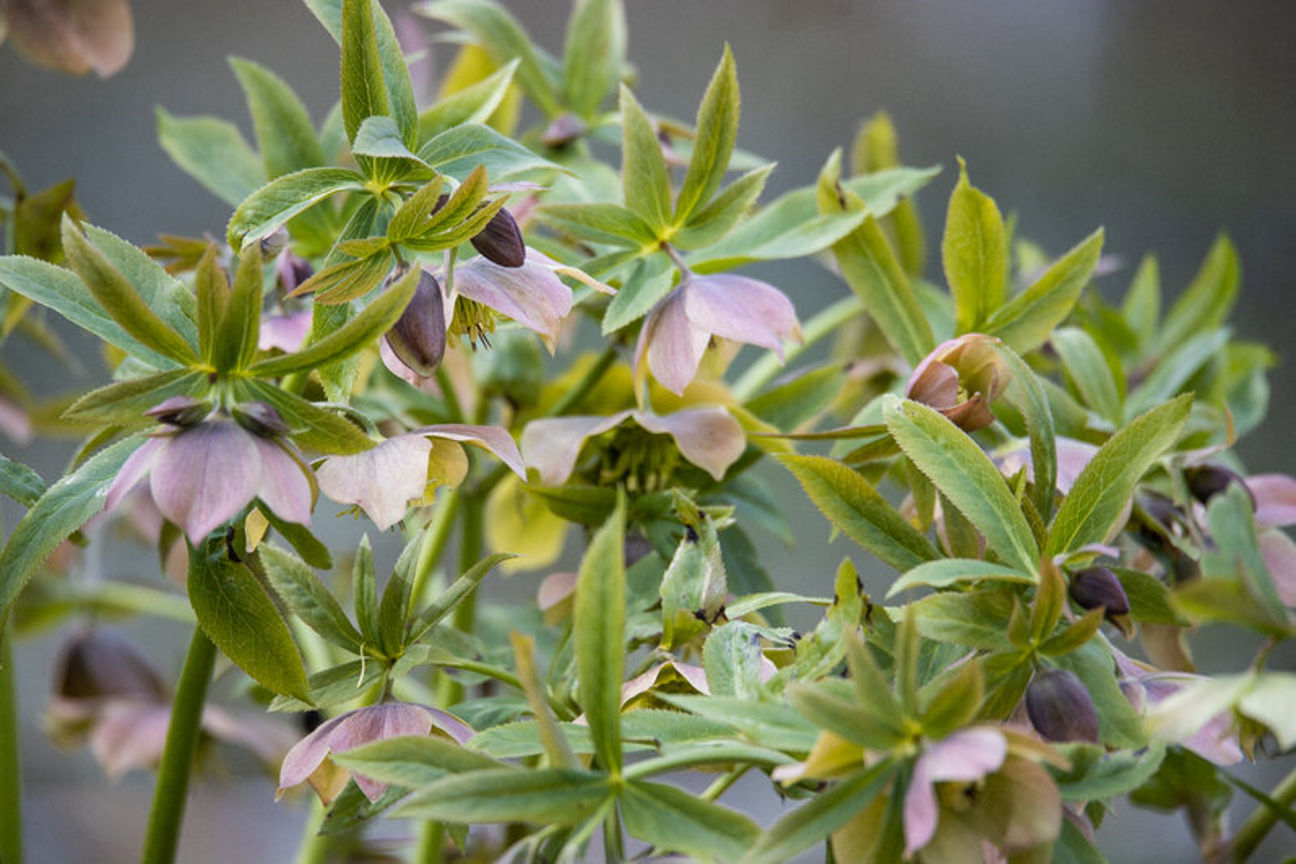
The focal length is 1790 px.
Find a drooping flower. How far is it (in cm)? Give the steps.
Position in the image: (410, 468)
Edge pixels: (320, 491), (512, 439)
Apparent size = sqrt((512 - 320)^2 + (491 - 439)^2) = 199 px
Real size ≈ 4.2 cm
Depth = focal length * real size / apparent size = 1790 * 4.2 / 199 = 37.8 cm
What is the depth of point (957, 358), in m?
0.42
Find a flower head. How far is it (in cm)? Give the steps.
Position in the image: (354, 736)
Edge pixels: (280, 777), (452, 715)
Apparent size = sqrt((452 - 280)^2 + (777 - 715)^2) = 183 px
Real size ≈ 3.9 cm
Depth = focal length * real size / apparent size = 1790 * 3.9 / 183 = 38.1 cm
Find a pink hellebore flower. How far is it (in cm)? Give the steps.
Position in the image: (682, 426)
Edge pixels: (522, 444), (744, 434)
Apparent size = sqrt((744 - 522)^2 + (444 - 434)^2) = 222 px
Real size ≈ 5.6 cm
Depth = focal length * real size / apparent size = 1790 * 5.6 / 222 = 45.2 cm
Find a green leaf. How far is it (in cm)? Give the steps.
Position in the image: (601, 634)
Edge pixels: (601, 764), (617, 504)
Apparent size = sqrt((617 - 601)^2 + (764 - 504)^2) = 260 px
Real size ≈ 5.0 cm
Depth = focal length * real size / apparent size = 1790 * 5.0 / 260 = 34.4 cm
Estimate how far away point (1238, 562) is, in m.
0.32
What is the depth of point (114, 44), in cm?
55.6
